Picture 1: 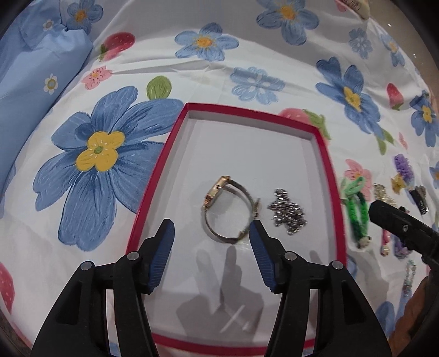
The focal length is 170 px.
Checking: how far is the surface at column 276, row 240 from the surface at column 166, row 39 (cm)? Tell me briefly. About 45.0 centimetres.
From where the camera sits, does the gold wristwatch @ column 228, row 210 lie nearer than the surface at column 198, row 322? no
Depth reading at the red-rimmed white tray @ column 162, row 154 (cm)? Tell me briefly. Approximately 18.0 centimetres.
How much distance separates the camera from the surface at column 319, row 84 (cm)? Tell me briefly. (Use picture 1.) Depth: 30.8 centimetres.
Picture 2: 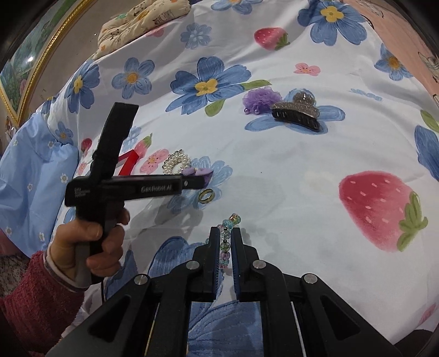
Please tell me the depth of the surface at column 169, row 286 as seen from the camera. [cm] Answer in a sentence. That's 6.0 centimetres.
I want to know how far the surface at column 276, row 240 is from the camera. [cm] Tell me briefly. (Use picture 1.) 9.1 centimetres, roughly.
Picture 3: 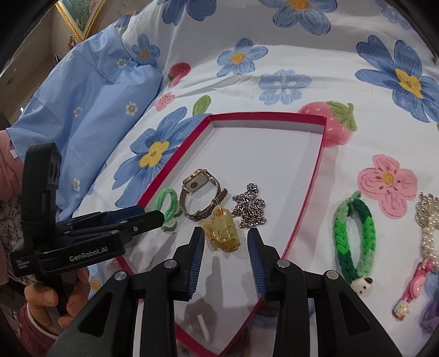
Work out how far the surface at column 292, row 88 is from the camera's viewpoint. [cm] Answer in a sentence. I'd say 26.3 centimetres.
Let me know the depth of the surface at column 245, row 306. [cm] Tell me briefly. Close to 11.9 centimetres.
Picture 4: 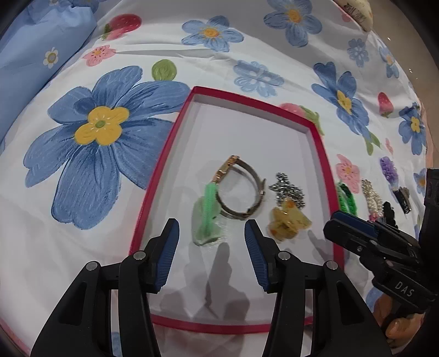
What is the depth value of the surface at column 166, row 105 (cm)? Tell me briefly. About 22.1 centimetres from the camera.
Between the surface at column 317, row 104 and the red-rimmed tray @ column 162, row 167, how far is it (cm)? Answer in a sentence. That's roughly 36.6 centimetres.
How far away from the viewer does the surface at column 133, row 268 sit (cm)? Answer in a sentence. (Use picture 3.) That's 19.4 centimetres.
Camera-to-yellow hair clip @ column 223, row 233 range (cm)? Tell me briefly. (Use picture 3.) Roughly 15.1 centimetres.
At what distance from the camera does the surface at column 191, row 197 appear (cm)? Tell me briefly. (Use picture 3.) Depth: 22.8 centimetres.
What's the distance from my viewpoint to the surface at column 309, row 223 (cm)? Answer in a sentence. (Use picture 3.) It's roughly 14.2 centimetres from the lens.
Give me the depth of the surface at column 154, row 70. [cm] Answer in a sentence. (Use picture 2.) The depth is 45.6 centimetres.
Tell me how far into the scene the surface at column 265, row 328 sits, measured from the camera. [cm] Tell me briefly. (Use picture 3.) Estimated at 9.8 centimetres.
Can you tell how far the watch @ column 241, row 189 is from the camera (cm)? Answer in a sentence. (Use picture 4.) That's 18.6 centimetres.
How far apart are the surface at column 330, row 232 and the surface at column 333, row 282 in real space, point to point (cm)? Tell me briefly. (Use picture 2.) Roughly 4.7 centimetres in a straight line.
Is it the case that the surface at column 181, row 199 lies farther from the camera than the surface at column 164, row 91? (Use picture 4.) no
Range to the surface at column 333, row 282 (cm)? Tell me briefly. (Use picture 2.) 10.2 centimetres, roughly.
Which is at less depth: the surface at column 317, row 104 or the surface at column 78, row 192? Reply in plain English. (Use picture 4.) The surface at column 78, row 192, by the look of it.
